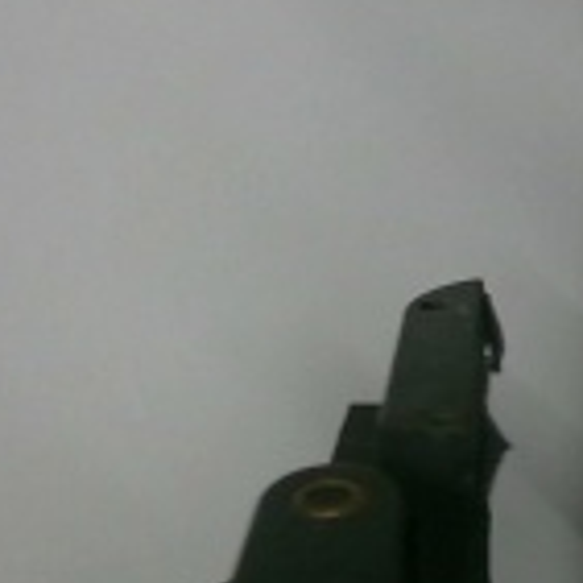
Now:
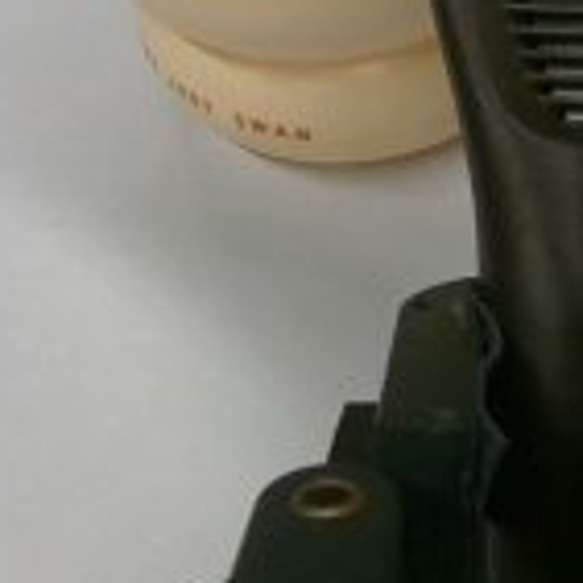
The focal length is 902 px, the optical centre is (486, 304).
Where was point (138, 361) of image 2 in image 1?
out of view
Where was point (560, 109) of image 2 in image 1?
moved
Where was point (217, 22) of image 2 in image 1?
out of view
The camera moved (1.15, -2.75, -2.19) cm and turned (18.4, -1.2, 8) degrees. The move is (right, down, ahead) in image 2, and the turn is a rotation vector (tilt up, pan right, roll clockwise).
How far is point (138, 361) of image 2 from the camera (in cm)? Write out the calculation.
In image 1: out of view, so can't triangulate
Depth by eye: about 18.9 cm
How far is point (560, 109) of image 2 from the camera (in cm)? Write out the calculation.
In image 1: it moved, so can't triangulate
Depth by eye: about 9.3 cm
